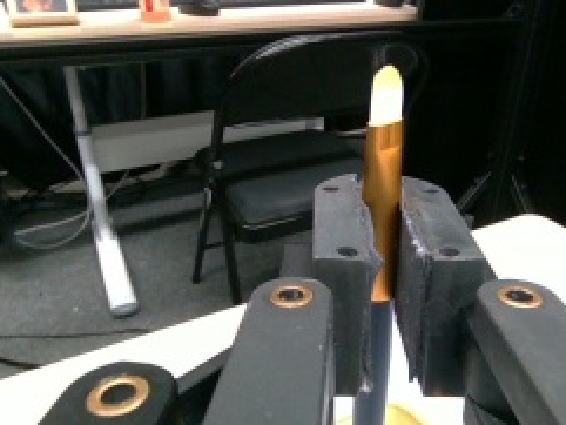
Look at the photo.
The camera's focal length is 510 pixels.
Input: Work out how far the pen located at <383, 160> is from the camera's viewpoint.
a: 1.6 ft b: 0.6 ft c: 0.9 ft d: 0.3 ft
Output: d
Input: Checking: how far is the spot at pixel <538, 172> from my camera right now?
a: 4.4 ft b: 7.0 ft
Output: a
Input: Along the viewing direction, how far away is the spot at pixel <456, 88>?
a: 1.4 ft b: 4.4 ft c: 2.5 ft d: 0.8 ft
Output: b
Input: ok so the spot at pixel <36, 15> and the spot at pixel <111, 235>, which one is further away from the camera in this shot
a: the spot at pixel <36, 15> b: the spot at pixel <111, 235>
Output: b
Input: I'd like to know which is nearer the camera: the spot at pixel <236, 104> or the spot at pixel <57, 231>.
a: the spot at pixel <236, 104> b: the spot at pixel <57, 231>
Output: a
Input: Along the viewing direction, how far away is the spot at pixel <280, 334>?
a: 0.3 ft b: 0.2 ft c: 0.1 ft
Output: b
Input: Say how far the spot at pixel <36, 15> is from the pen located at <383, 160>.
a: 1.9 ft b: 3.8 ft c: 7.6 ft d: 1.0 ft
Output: b
